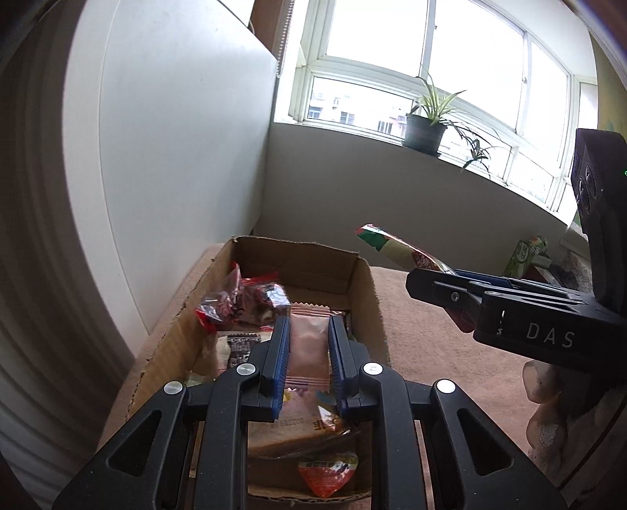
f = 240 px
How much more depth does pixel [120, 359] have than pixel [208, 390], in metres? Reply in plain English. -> Pixel [120, 359] is more remote from the camera than pixel [208, 390] by 0.10 meters.
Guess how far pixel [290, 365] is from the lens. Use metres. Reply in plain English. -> The range from the camera to pixel [290, 365] is 0.11 meters.
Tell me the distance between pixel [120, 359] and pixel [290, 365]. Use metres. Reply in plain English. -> Measured point to point, pixel [120, 359] and pixel [290, 365] are 0.20 meters apart.
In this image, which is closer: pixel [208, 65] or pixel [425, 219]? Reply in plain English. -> Between pixel [208, 65] and pixel [425, 219], the one closer to the camera is pixel [208, 65].
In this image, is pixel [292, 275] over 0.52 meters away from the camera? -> no
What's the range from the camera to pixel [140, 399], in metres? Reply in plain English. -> In this image, the depth of pixel [140, 399] is roughly 0.11 meters.
